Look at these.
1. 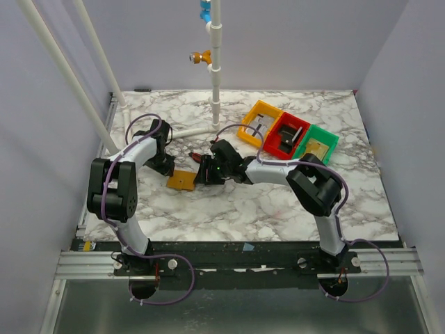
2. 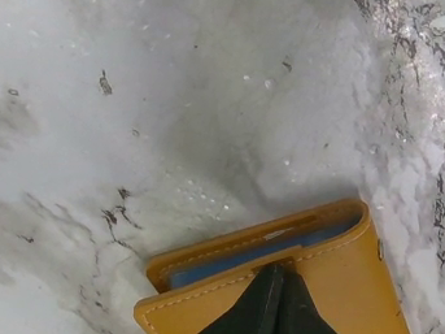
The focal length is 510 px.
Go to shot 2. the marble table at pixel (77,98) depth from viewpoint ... 134 millimeters
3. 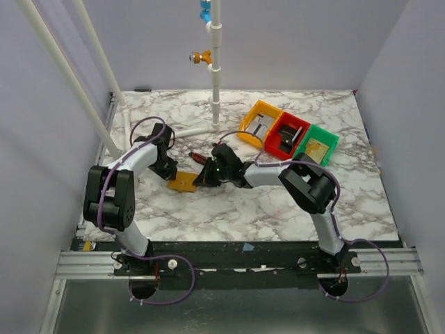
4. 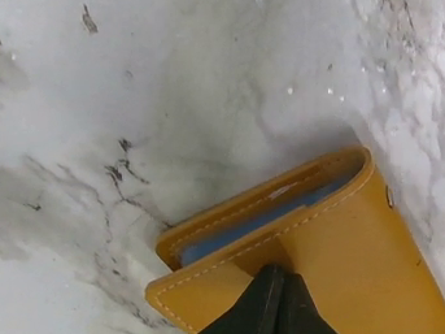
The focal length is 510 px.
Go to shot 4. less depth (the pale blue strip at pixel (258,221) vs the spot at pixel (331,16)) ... the spot at pixel (331,16)
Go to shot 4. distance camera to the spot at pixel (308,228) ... 138 millimeters
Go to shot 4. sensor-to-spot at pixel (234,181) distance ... 152 millimeters
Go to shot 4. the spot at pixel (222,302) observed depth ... 152 millimeters
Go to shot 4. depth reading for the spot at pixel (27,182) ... 152 millimeters
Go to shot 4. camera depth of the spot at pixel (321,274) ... 147 millimeters
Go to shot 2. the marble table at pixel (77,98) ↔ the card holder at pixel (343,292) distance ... 92 millimeters
